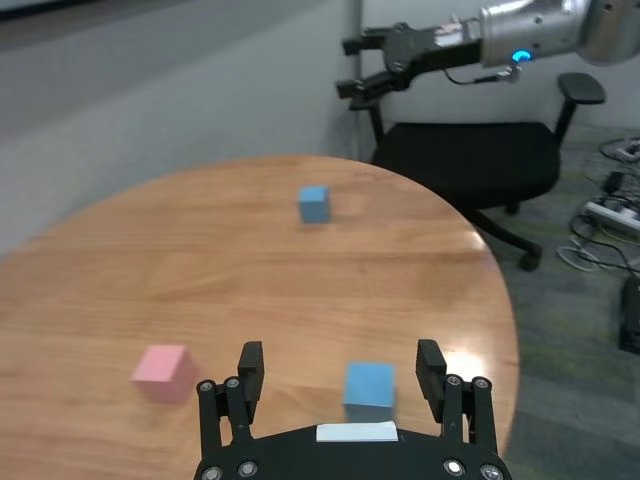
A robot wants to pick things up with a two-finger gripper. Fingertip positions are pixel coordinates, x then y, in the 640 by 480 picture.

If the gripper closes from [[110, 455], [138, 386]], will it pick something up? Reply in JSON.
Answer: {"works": false, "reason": "finger_hits_object"}

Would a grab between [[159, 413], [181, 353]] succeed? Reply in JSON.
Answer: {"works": true}

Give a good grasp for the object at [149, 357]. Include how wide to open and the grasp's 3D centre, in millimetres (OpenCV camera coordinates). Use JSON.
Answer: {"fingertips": [[114, 408], [218, 347]], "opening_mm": 83, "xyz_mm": [-111, 101, 296]}

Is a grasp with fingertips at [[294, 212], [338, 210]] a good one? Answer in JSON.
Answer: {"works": true}

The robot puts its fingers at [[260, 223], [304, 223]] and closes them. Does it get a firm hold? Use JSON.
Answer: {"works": false, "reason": "finger_hits_object"}

